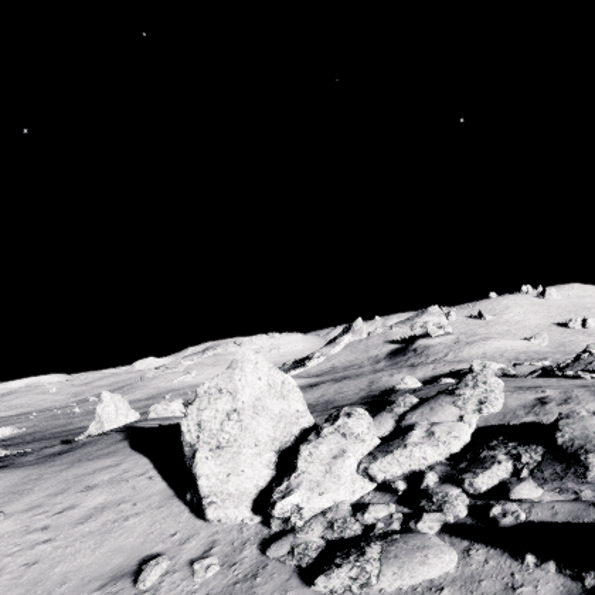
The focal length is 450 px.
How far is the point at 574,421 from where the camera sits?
759 centimetres

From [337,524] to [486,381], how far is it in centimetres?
531

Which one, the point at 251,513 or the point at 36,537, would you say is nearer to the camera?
the point at 251,513

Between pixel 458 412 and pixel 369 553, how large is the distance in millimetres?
4304

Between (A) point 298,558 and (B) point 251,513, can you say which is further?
(B) point 251,513

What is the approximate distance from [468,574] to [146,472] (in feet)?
30.6

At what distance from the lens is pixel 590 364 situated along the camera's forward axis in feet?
96.9

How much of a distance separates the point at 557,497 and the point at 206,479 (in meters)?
6.59

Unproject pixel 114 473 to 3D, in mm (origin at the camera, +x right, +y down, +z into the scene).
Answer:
(-5287, 5208, 12565)

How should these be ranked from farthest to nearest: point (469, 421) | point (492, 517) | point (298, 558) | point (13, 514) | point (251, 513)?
point (13, 514), point (469, 421), point (251, 513), point (298, 558), point (492, 517)

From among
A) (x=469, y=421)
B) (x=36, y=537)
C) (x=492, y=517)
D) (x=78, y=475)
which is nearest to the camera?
(x=492, y=517)

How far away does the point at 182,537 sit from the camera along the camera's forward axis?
8.67 meters

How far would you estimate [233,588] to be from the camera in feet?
22.6

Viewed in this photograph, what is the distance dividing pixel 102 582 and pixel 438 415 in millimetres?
7440

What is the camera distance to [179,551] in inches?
324

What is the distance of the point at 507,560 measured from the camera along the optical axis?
567 cm

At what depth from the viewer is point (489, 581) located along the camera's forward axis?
17.8ft

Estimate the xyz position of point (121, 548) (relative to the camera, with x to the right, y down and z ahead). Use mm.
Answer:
(-3612, 5233, 8785)

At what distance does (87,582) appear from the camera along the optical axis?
7955 millimetres

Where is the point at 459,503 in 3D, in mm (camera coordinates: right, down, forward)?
(2608, 3382, 7028)

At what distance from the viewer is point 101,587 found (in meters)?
7.74

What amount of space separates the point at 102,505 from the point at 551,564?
9.99 metres

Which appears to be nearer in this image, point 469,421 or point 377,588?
point 377,588
